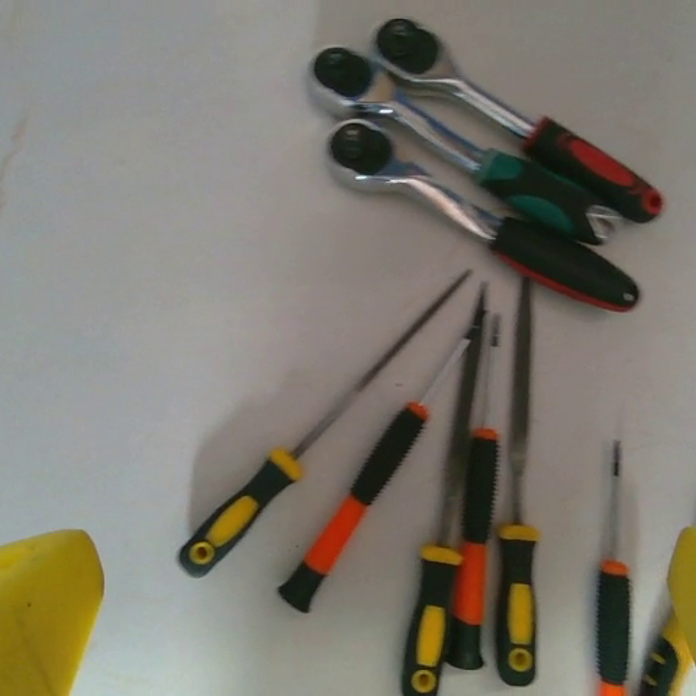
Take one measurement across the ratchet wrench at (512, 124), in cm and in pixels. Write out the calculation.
Physical size ≈ 14.6 cm
Edges: (377, 31), (650, 219)
Apparent size = √((650 − 377)² + (219 − 31)²) = 331 px
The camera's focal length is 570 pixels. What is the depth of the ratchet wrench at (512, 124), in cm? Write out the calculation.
Depth = focal length × physical size / apparent size = 570 × 14.6 / 331 = 25.1 cm
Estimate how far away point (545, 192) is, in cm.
24.2
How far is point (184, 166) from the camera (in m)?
0.256
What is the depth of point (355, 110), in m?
0.249
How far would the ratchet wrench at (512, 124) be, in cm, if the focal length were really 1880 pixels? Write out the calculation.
Depth = focal length × physical size / apparent size = 1880 × 14.6 / 331 = 82.9 cm
